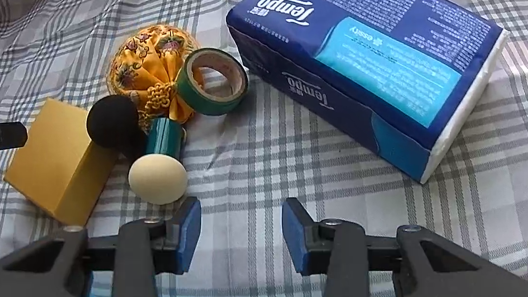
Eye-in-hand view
**I'm curious how wide the green tape roll located at (x=207, y=103) is. Use cm.**
4.7 centimetres

**how far away is the tissue pack located at (x=379, y=55) from the camera in this shot
Use cm.**
18.5 centimetres

